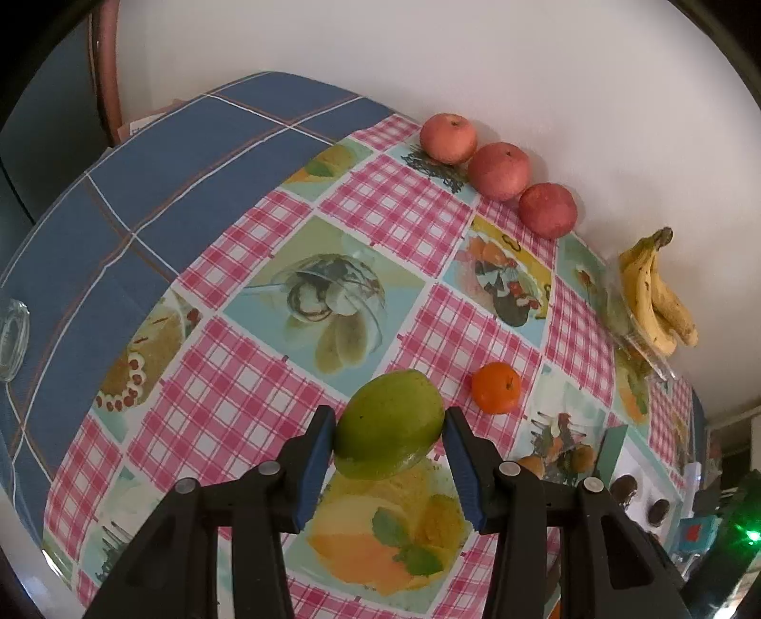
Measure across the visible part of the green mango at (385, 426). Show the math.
Physical size ≈ 3.6 cm
Edge pixels: (364, 385), (407, 467)
Apparent size = sqrt((407 - 364)^2 + (467 - 385)^2) = 93 px
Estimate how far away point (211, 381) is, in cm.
16.4
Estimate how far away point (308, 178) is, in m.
0.245
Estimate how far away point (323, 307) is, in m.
0.204
